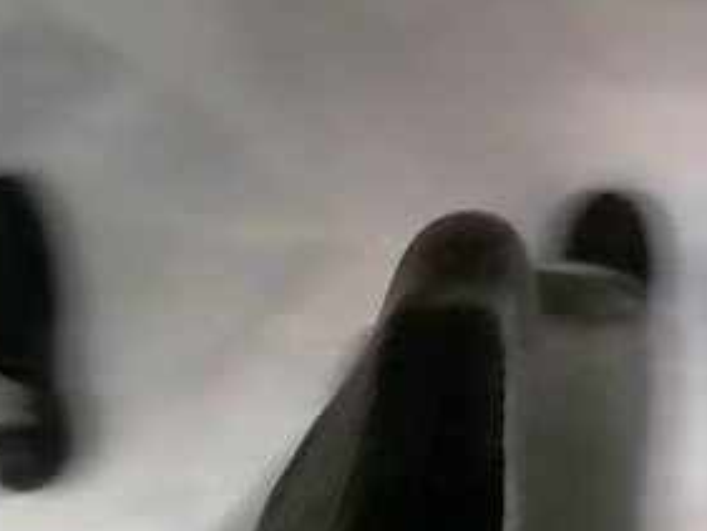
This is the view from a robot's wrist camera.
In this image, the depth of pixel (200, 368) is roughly 64.0 centimeters.
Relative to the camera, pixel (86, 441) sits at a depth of 65.9 centimeters.
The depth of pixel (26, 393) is 64.4 centimeters.
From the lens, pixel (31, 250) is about 65.6 centimeters away.
